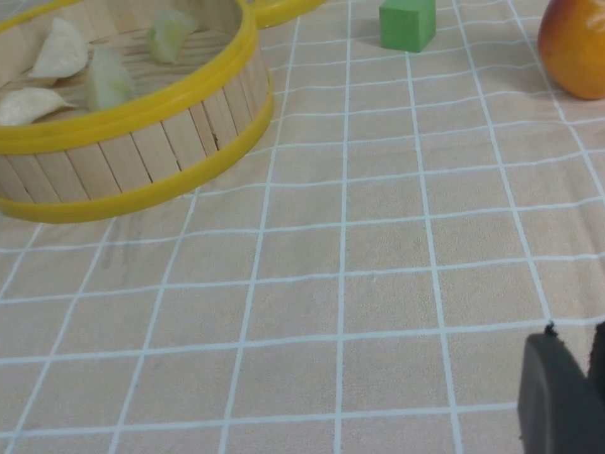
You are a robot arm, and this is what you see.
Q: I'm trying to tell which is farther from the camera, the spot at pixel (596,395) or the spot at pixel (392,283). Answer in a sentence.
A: Between the spot at pixel (392,283) and the spot at pixel (596,395), the one that lies farther from the camera is the spot at pixel (392,283).
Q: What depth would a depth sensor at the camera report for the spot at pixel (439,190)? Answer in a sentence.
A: The range from the camera to the spot at pixel (439,190) is 13.7 in.
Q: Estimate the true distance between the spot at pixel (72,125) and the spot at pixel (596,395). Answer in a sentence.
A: Going straight from the spot at pixel (72,125) to the spot at pixel (596,395) covers 12.8 in.
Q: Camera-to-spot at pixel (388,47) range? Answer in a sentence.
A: From the viewpoint of this photo, the spot at pixel (388,47) is 19.5 in away.
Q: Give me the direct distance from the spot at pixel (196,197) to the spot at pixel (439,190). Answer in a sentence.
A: The estimated distance from the spot at pixel (439,190) to the spot at pixel (196,197) is 6.4 in.
